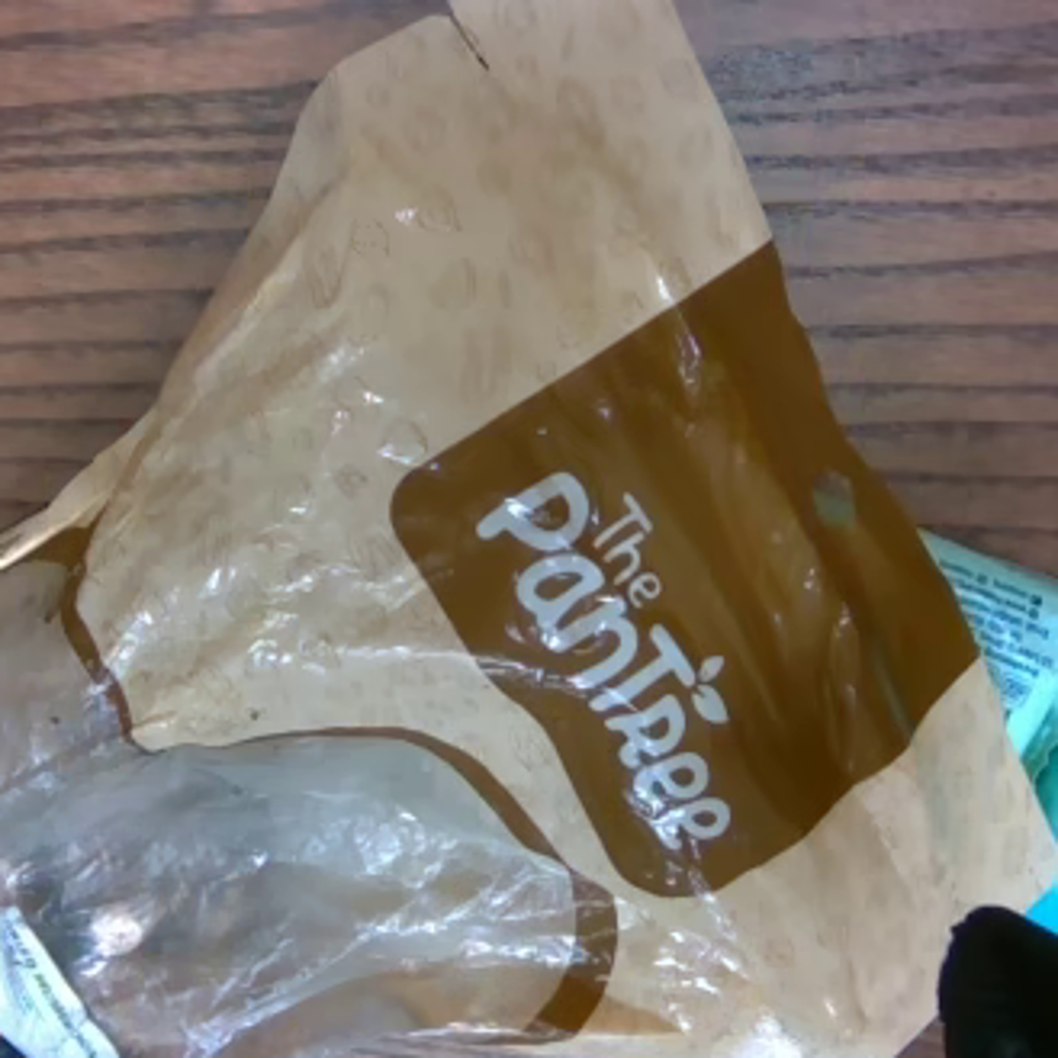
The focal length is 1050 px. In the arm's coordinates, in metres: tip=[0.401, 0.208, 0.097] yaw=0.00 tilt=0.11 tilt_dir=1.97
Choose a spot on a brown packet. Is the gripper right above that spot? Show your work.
Brown packet: at (442, 721)
Going straight down, the gripper lands at: (460, 725)
Offset right in the picture: about -0.003 m
Offset up in the picture: about -0.001 m
Picture right, in the arm's axes = (cos(yaw), sin(yaw)) = (cos(0.00), sin(0.00)) = (1.000, 0.000)
Picture up, in the arm's axes = (-sin(yaw), cos(yaw)) = (0.000, 1.000)
Move = offset right * picture right + offset up * picture up = -0.003 * (1.000, 0.000) + (-0.001) * (0.000, 1.000) = (-0.003, -0.001) m
New position = tip + move = (0.401, 0.208) + (-0.003, -0.001) = (0.398, 0.207) m
Distance to move = sqrt((-0.003)^2 + (-0.001)^2) = 0.003 m
Lined up (within 0.02 m)? 0.003 < 0.02, so yes
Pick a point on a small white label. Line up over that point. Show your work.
Small white label: at (8, 979)
Going straight down, the gripper lands at: (460, 725)
Offset right in the picture: about -0.082 m
Offset up in the picture: about -0.067 m
Picture right, in the arm's axes = (cos(yaw), sin(yaw)) = (cos(0.00), sin(0.00)) = (1.000, 0.000)
Picture up, in the arm's axes = (-sin(yaw), cos(yaw)) = (0.000, 1.000)
Move = offset right * picture right + offset up * picture up = -0.082 * (1.000, 0.000) + (-0.067) * (0.000, 1.000) = (-0.082, -0.067) m
New position = tip + move = (0.401, 0.208) + (-0.082, -0.067) = (0.319, 0.141) m
Distance to move = sqrt((-0.082)^2 + (-0.067)^2) = 0.106 m
Lined up to begin with (within 0.02 m)? 0.106 >= 0.02, so no
